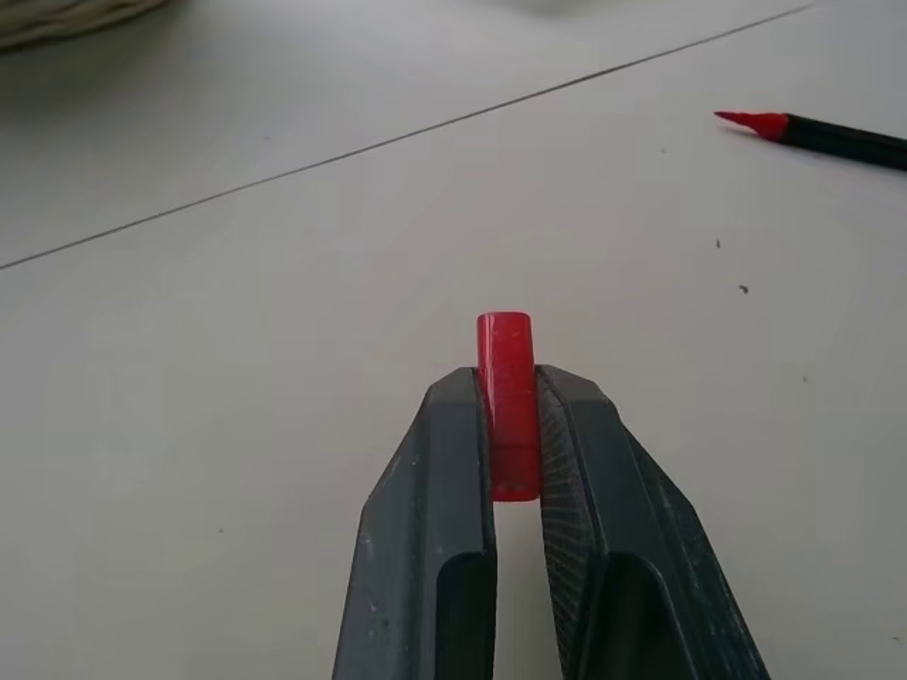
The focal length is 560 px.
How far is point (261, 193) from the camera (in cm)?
17.4
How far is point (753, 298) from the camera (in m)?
0.165
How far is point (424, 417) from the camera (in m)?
0.077
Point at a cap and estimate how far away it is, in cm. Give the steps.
Location: (506, 404)
Edge pixels: (501, 312), (516, 500)
Size in pixels = sqrt((516 - 501)^2 + (500 - 312)^2) = 189 px
True size ≈ 3.4 cm
Depth = focal length * true size / size in pixels = 560 * 3.4 / 189 = 10.1 cm
